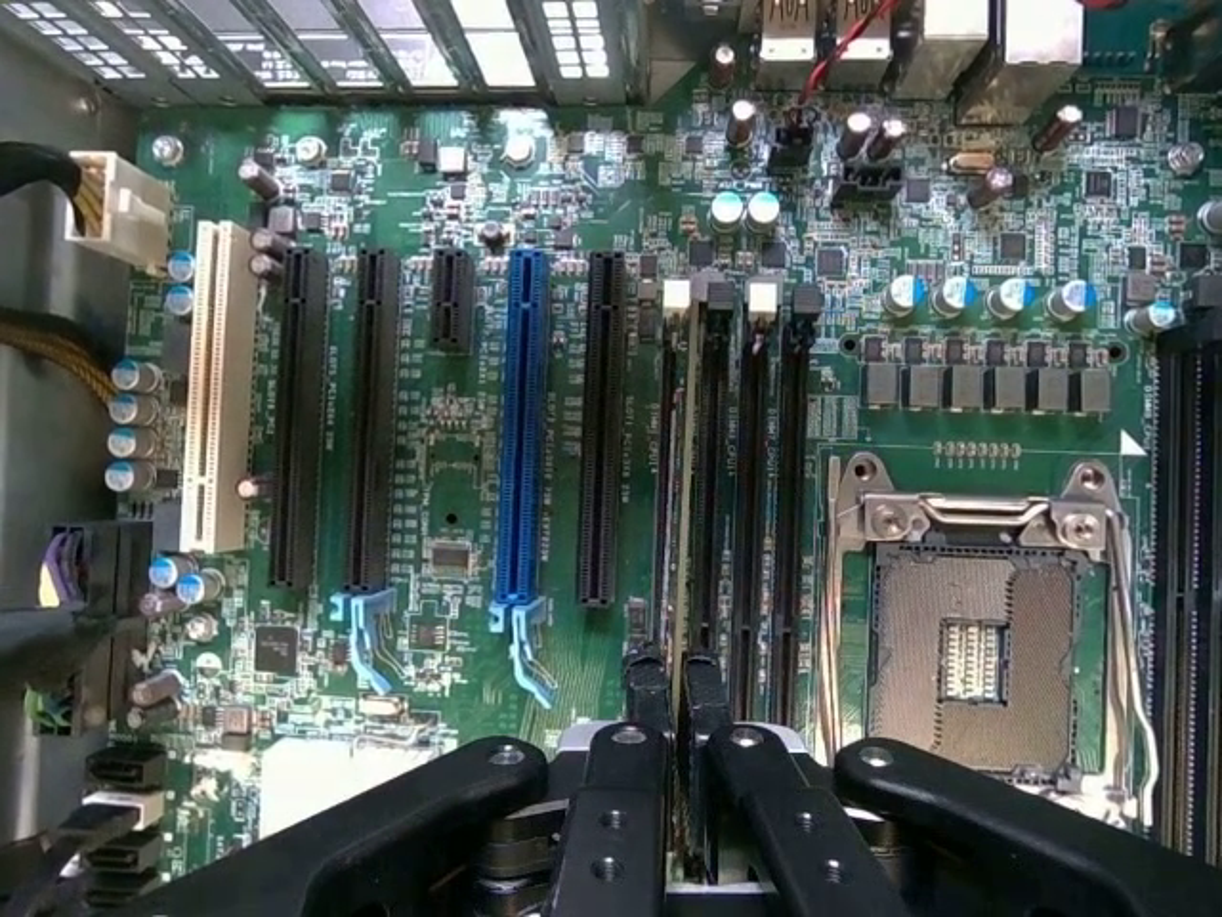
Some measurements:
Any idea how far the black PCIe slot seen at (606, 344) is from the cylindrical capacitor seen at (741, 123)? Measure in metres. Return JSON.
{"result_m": 0.064}
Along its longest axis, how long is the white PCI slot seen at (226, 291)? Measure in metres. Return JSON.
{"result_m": 0.084}
